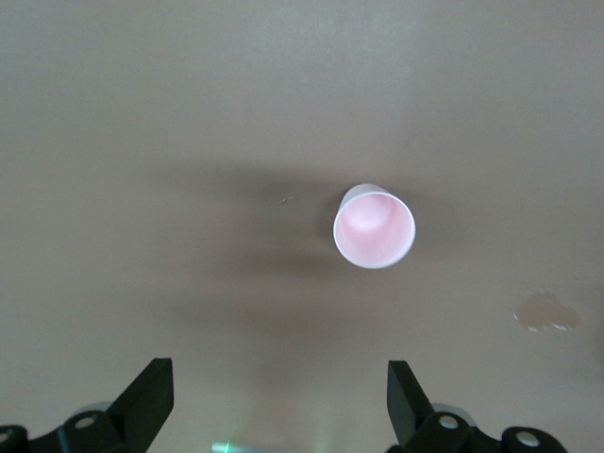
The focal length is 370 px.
point x=345, y=373 or point x=271, y=198 in front	Point x=271, y=198.
estimated depth of point x=580, y=224	16.7 inches.
camera depth of point x=379, y=102	15.2 inches.
